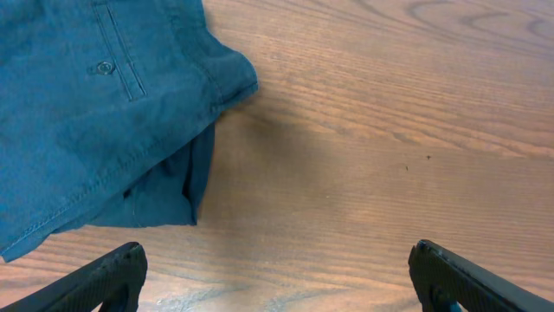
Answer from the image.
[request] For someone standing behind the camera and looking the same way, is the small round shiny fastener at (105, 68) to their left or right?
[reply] left
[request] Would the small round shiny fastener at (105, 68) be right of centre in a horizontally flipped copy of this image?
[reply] yes
